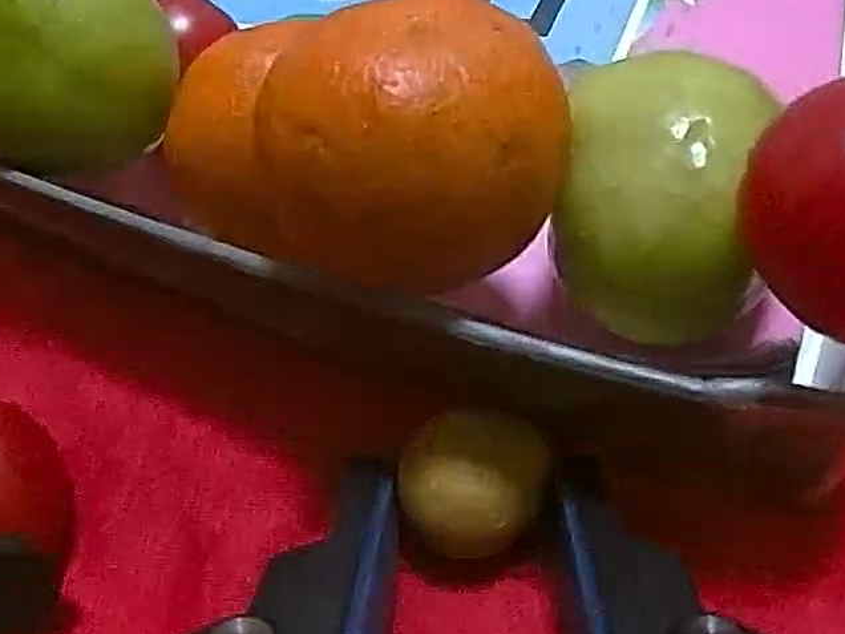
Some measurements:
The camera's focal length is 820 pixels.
The small tan fruit at (470, 465) is how far from the camera, in inches?
Answer: About 4.3 inches.
how wide the small tan fruit at (470, 465) is, in inches?
Answer: It measures about 0.8 inches.
